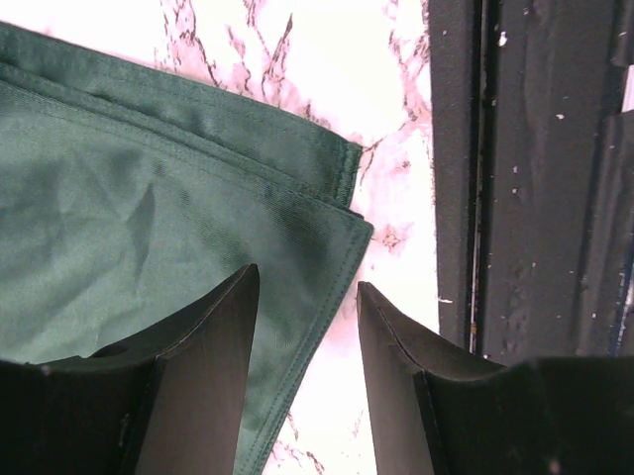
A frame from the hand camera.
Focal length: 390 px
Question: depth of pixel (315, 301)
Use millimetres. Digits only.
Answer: 170

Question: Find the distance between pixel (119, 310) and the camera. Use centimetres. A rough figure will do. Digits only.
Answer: 18

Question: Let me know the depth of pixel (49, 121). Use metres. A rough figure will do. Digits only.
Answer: 0.15

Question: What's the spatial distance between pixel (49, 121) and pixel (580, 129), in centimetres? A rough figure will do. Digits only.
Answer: 20

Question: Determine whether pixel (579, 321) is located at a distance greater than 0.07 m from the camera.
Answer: Yes.

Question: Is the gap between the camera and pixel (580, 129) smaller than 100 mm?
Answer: No.

